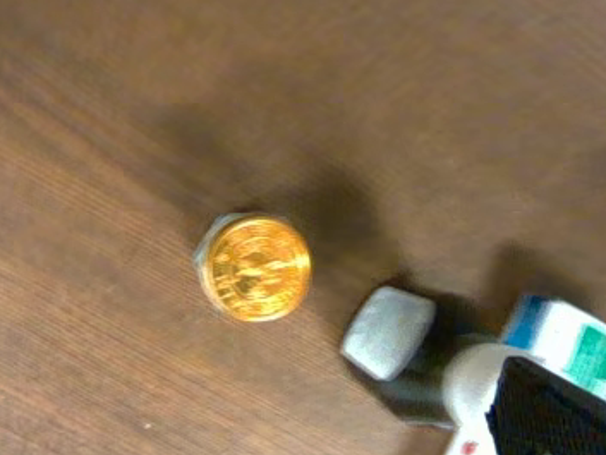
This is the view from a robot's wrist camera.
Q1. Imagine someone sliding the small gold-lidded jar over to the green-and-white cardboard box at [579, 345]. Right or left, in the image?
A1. right

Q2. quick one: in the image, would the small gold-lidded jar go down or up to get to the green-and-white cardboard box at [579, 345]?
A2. down

